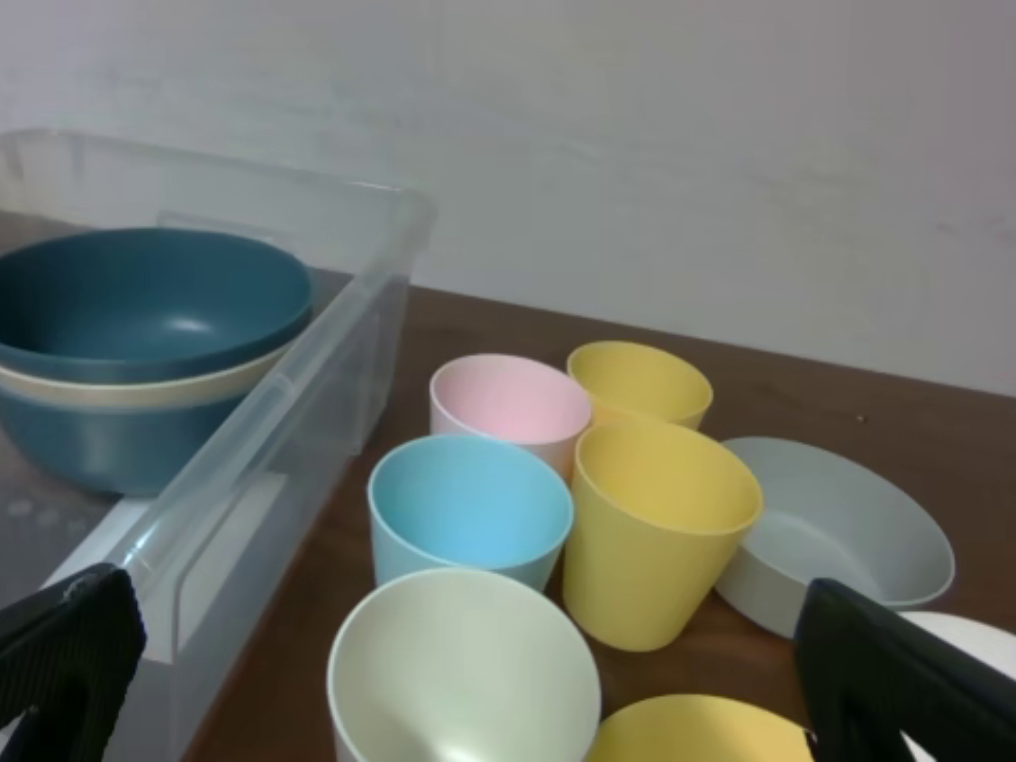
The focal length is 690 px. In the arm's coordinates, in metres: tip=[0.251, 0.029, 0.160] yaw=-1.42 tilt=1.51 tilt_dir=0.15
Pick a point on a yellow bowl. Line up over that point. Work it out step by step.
Yellow bowl: pixel (667, 729)
Spot straight below the gripper: below the image
Error right in the image ≈ 0.080 m
Error up in the image ≈ 0.080 m
Image right, in the arm's axes = (cos(yaw), sin(yaw)) = (cos(-1.42), sin(-1.42)) = (0.150, -0.989)
Image up, in the arm's axes = (-sin(yaw), cos(yaw)) = (0.989, 0.150)
Move = error right × image right + error up × image up = 0.080 × (0.150, -0.989) + 0.080 × (0.989, 0.150) = (0.091, -0.067) m
Target = tip + move = (0.251, 0.029) + (0.091, -0.067) = (0.342, -0.038) m
Length of the move = √(0.091² + (-0.067)²) = 0.113 m
Already lined up (within 0.02 m)? 0.113 ≥ 0.02, so no
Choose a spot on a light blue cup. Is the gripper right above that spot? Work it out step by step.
Light blue cup: pixel (470, 500)
Spot straight below the gripper: below the image
Error right in the image ≈ 0.011 m
Error up in the image ≈ 0.168 m
Image right, in the arm's axes = (cos(yaw), sin(yaw)) = (cos(-1.42), sin(-1.42)) = (0.150, -0.989)
Image up, in the arm's axes = (-sin(yaw), cos(yaw)) = (0.989, 0.150)
Move = error right × image right + error up × image up = 0.011 × (0.150, -0.989) + 0.168 × (0.989, 0.150) = (0.168, 0.014) m
Target = tip + move = (0.251, 0.029) + (0.168, 0.014) = (0.419, 0.043) m
Length of the move = √(0.168² + 0.014²) = 0.169 m
Lined up (within 0.02 m)? 0.169 ≥ 0.02, so no
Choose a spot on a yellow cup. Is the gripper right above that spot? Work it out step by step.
Yellow cup: pixel (663, 485)
Spot straight below the gripper: below the image
Error right in the image ≈ 0.103 m
Error up in the image ≈ 0.194 m
Image right, in the arm's axes = (cos(yaw), sin(yaw)) = (cos(-1.42), sin(-1.42)) = (0.150, -0.989)
Image up, in the arm's axes = (-sin(yaw), cos(yaw)) = (0.989, 0.150)
Move = error right × image right + error up × image up = 0.103 × (0.150, -0.989) + 0.194 × (0.989, 0.150) = (0.207, -0.073) m
Target = tip + move = (0.251, 0.029) + (0.207, -0.073) = (0.458, -0.044) m
Length of the move = √(0.207² + (-0.073)²) = 0.219 m
Lined up (within 0.02 m)? 0.219 ≥ 0.02, so no
